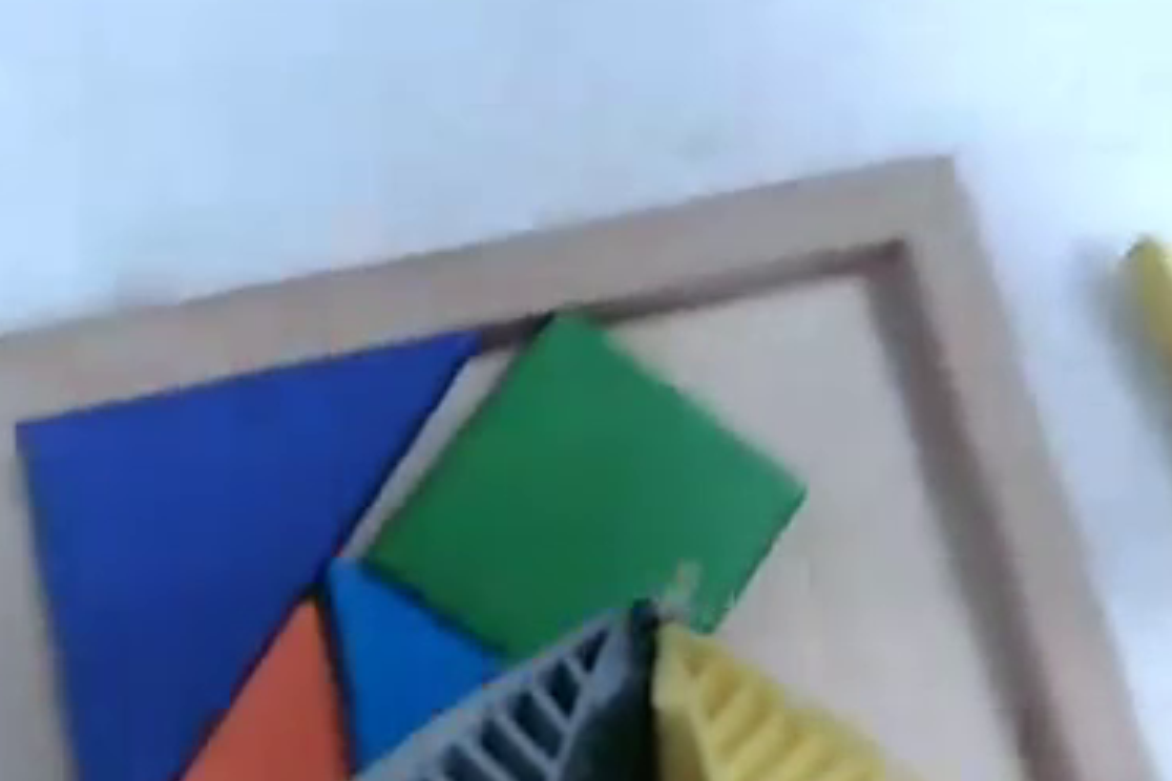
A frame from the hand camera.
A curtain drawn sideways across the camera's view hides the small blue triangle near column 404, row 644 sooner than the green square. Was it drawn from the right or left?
Left

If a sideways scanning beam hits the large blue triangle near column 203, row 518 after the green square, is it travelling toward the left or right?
Left

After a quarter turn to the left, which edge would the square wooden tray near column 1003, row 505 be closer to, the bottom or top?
Top

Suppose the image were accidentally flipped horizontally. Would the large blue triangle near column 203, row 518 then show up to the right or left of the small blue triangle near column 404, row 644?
Right

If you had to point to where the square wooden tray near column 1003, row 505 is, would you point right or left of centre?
Right

